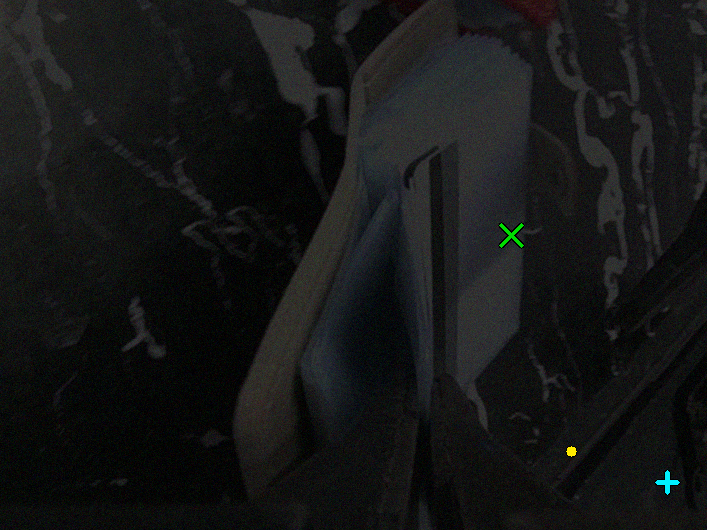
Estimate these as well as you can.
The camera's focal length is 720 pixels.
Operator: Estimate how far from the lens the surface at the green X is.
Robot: around 0.190 meters
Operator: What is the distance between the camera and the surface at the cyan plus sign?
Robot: around 0.378 meters
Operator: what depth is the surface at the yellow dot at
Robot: around 0.313 meters
